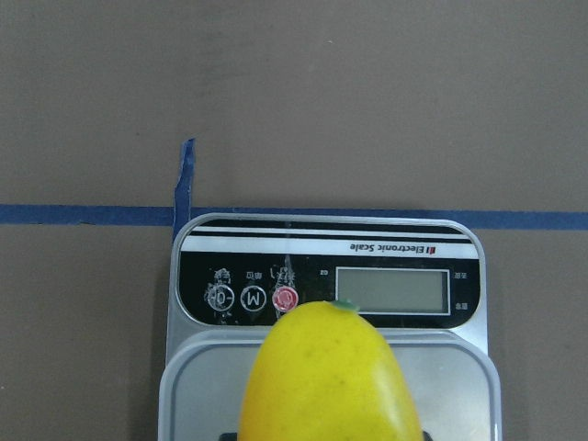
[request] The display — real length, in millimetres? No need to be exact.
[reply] Probably 54mm.
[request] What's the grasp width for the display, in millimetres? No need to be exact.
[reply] I'd say 20mm.
